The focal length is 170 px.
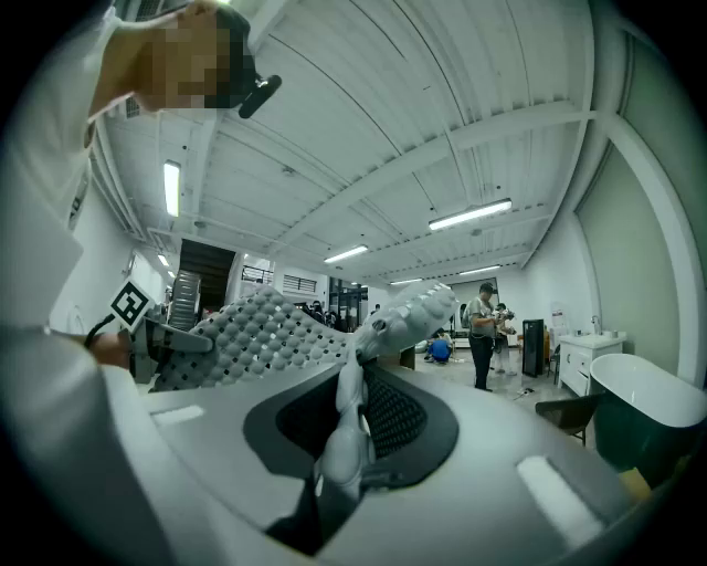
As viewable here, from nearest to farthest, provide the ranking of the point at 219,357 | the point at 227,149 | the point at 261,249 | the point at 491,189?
the point at 219,357, the point at 227,149, the point at 491,189, the point at 261,249

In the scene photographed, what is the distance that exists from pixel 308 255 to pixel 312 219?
1730mm

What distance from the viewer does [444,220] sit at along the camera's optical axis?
6.808 feet

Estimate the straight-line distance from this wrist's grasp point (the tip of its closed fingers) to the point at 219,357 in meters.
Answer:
0.295

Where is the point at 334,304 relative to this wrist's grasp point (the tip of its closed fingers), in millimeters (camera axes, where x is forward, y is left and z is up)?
(5480, 819, -803)

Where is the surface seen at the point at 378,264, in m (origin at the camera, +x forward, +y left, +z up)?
(4.874, -0.590, 0.436)

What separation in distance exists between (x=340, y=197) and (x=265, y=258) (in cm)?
265.9

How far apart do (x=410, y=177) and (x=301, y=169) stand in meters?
1.303

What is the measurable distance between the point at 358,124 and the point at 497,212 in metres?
2.600

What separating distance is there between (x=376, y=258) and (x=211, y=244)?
3.765 metres

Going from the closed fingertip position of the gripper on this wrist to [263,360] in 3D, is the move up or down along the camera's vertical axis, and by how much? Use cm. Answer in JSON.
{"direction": "down", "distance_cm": 10.5}

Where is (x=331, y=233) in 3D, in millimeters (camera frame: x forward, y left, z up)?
(3142, 514, 888)

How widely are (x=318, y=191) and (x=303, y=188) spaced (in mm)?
209

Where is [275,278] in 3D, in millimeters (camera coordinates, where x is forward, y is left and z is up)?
(3758, 1993, 35)

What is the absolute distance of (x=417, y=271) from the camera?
201.45 inches

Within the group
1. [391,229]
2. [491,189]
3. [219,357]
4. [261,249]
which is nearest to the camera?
[219,357]

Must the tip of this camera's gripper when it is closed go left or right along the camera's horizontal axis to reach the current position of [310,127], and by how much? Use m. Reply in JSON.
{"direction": "left", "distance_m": 0.428}

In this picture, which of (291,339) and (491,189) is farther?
(491,189)

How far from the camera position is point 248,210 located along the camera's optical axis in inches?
89.02

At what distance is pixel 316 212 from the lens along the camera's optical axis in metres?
2.380

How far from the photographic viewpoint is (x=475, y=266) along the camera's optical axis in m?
4.191

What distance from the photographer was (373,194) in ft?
6.928

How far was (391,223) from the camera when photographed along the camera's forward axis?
2827mm

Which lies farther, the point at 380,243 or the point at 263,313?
the point at 380,243

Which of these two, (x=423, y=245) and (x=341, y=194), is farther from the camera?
(x=423, y=245)

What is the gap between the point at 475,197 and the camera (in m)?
1.981

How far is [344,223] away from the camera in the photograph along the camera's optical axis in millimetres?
2813
